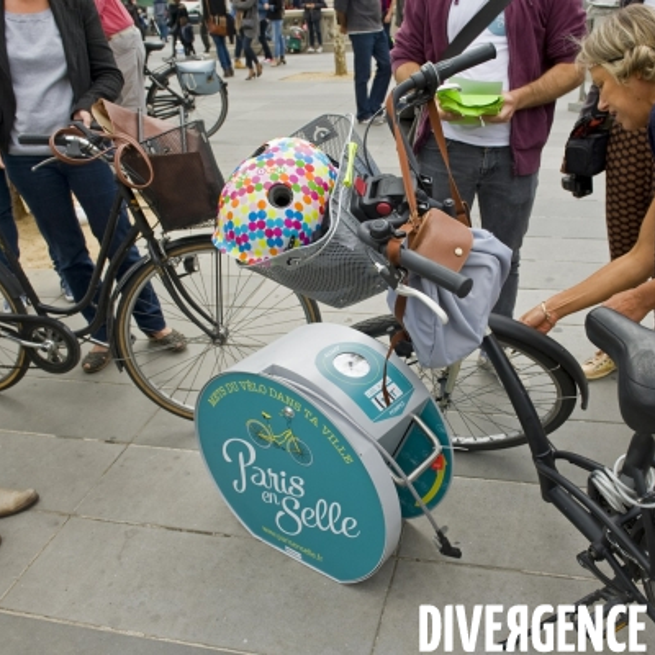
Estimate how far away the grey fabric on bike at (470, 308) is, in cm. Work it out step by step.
Edge pixels: (474, 227), (427, 368)
True span: about 35.2 cm
Apparent span = sqrt((474 - 427)^2 + (368 - 227)^2) = 149 px
Focal length: about 710 px
Depth = focal length * true span / apparent span = 710 * 35.2 / 149 = 167.7 cm
